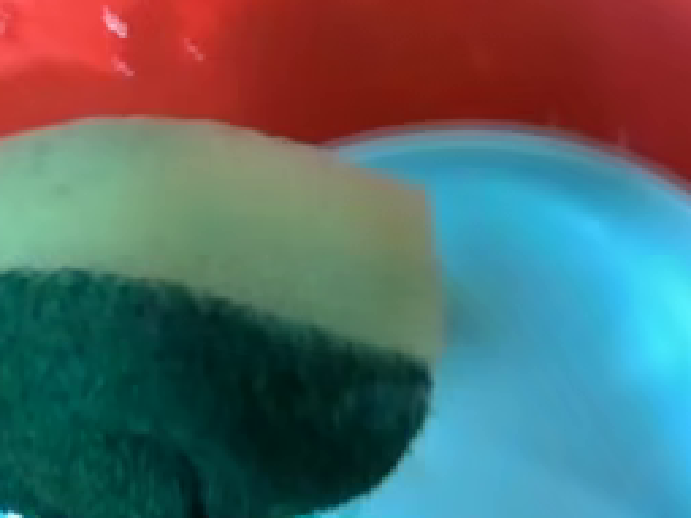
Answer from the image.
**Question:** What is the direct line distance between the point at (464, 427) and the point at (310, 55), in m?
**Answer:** 0.086 metres.

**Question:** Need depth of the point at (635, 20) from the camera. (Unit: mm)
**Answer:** 189 millimetres.

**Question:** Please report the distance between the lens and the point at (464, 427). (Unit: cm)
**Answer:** 19.7 centimetres.

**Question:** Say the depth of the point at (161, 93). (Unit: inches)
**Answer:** 6.3 inches.

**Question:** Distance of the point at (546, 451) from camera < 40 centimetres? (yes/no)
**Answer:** Yes.

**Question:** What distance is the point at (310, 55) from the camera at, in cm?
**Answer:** 16.8 centimetres.

